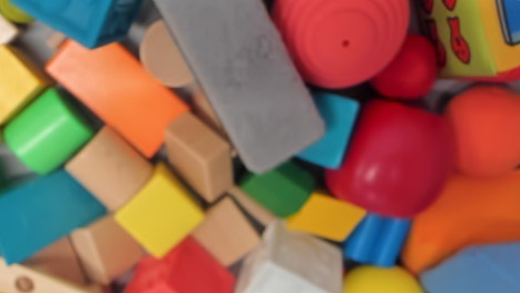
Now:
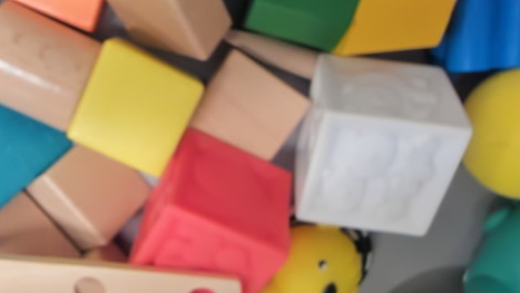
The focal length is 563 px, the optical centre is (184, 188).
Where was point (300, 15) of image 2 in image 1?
[272, 196]
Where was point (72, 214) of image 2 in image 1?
[94, 259]
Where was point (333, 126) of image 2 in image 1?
[269, 269]
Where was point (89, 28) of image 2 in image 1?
[149, 155]
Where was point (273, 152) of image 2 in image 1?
[229, 262]
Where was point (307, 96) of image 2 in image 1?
[260, 237]
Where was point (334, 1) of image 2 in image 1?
[293, 197]
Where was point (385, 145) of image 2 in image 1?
[293, 289]
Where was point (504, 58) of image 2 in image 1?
[377, 258]
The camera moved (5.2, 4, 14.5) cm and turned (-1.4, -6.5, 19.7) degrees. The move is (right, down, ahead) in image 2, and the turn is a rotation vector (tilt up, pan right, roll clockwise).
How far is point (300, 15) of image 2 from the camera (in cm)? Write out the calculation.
Same point in image 1: (272, 196)
Lens distortion: small
Without the rotation = (272, 196) rotated by (1.4, 6.5, -19.7) degrees = (333, 141)
Shift in y = 141 - 15 = 126 px
Pixels from centre = 141 - 188 = -47 px
Depth = (focal length · move down - pixels from centre · move ahead) / shift = (563 · 4 - (-47) · 14.5) / 126 = (2252 - (-681.5)) / 126 = 2933.5 / 126 = 23.3 cm
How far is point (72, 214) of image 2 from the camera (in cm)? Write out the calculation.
Same point in image 1: (94, 259)
Lens distortion: small
Without the rotation = (94, 259) rotated by (1.4, 6.5, -19.7) degrees = (184, 260)
Shift in x = 184 - 72 = 112 px
Pixels from centre = 184 - 184 = 0 px
Depth = (focal length · move right - pixels from centre · move ahead) / shift = (563 · 5.2 - 0 · 14.5) / 112 = (2927.6 - 0) / 112 = 2927.6 / 112 = 26.1 cm
